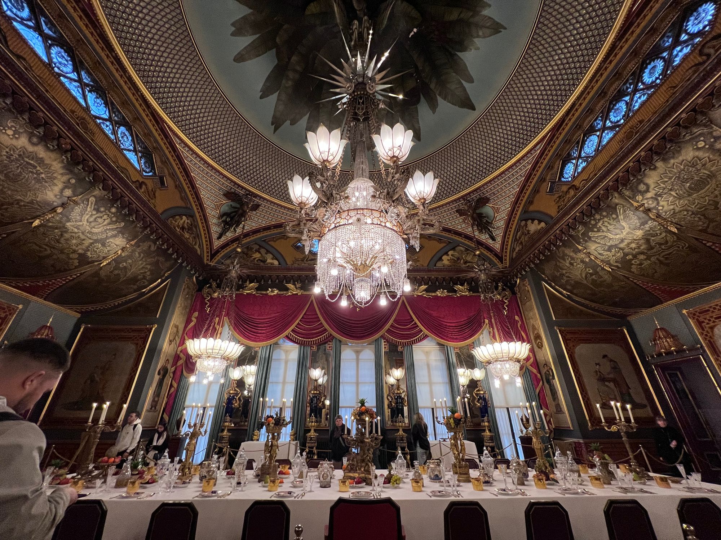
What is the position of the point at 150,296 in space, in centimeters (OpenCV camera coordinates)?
(-483, 62, 648)

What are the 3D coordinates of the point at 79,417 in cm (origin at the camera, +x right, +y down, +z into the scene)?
(-569, 298, 570)

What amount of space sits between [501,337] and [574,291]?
191 cm

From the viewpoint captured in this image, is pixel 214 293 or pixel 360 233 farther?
pixel 214 293

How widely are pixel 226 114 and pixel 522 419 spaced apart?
8053 millimetres

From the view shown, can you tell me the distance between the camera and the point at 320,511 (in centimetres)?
275

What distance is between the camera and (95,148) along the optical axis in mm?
4148

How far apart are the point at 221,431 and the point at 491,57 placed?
11.0 meters

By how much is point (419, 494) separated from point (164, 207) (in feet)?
22.0

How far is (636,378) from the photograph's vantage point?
628 cm

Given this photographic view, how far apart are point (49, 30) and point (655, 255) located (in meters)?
9.59

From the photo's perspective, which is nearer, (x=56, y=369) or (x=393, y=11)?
(x=56, y=369)

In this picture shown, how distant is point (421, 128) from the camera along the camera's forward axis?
6645mm

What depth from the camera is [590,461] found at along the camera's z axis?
16.1 ft

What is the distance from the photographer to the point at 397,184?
364 cm

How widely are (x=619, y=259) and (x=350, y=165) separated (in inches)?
227

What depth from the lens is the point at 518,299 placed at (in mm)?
7504

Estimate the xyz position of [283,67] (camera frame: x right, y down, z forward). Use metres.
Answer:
(-1.52, -4.00, 5.57)

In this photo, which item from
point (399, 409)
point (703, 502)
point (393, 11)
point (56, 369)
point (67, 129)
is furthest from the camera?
point (399, 409)

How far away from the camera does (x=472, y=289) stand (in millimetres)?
8016

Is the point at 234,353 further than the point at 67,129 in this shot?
Yes

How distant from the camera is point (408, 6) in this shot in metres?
4.77

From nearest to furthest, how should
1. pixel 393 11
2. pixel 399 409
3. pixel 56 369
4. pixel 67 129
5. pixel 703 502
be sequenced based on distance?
1. pixel 56 369
2. pixel 703 502
3. pixel 67 129
4. pixel 393 11
5. pixel 399 409
